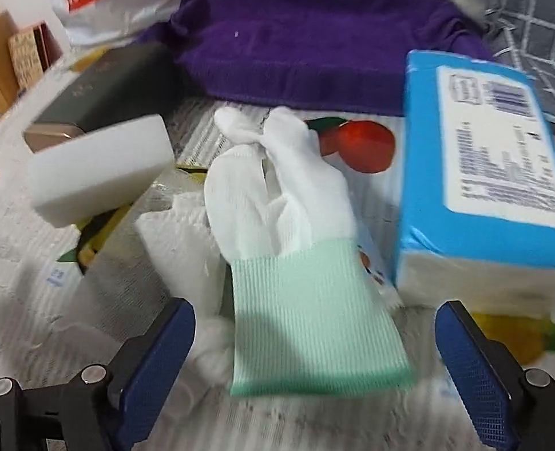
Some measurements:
Compared with the spot at 363,417, the spot at 528,26 is farther from the lens by 11.1 cm.
The nearer to the camera, of the spot at 205,223 and the spot at 106,93, is the spot at 205,223.
Measured from the camera, the farther of the spot at 365,59 and the spot at 170,248 is the spot at 365,59.
The picture puts the spot at 197,65 at a depth of 27.0 cm.
Measured point to point, the spot at 363,417 and the spot at 106,93 are 25.4 cm apart.
